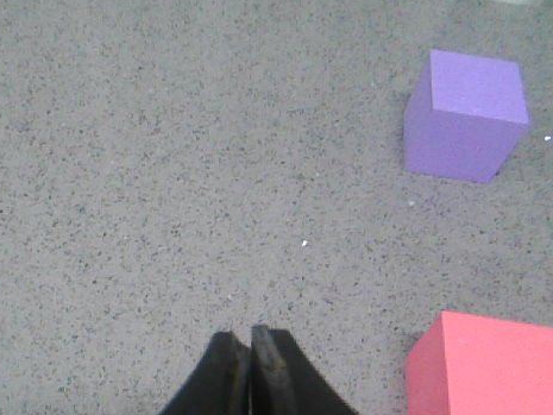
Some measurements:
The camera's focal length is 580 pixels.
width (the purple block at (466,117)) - 8.6 cm.
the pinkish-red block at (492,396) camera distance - 26.1 cm.
